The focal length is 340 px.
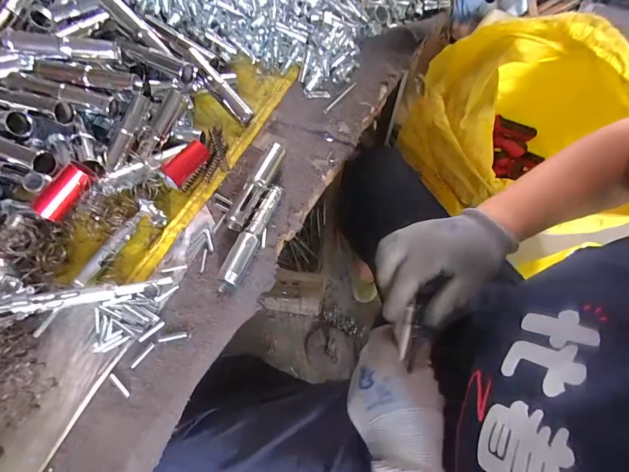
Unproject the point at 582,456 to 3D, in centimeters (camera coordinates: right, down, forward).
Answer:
(14.7, 12.1, 18.5)

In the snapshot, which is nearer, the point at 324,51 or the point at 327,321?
the point at 324,51

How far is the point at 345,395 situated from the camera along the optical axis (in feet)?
1.561

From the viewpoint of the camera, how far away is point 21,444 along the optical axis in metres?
0.301

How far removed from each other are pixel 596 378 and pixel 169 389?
0.338 meters

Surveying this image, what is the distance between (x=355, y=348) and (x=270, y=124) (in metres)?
0.642

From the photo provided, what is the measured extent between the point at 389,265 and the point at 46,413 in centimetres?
34.9

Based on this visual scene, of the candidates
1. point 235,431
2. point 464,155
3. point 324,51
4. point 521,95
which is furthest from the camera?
point 521,95

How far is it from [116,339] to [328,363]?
2.102 ft

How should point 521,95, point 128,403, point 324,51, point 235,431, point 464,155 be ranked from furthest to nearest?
point 521,95 > point 464,155 > point 324,51 > point 235,431 > point 128,403

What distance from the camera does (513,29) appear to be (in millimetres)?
576

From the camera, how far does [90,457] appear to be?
296 mm

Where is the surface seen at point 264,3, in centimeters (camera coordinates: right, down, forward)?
(-8.2, -37.9, 54.8)

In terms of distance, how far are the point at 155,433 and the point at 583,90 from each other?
1015 mm

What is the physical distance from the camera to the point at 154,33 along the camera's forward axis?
49.5 centimetres

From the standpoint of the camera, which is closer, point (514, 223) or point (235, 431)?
point (514, 223)

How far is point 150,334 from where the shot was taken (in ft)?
1.140

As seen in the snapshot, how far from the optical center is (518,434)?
21.3 cm

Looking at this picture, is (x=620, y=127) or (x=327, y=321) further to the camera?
(x=327, y=321)

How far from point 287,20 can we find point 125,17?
23.9 cm

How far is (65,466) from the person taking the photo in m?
0.293

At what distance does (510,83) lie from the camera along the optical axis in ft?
2.538

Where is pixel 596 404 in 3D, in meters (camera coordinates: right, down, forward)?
(0.162, 0.097, 0.193)
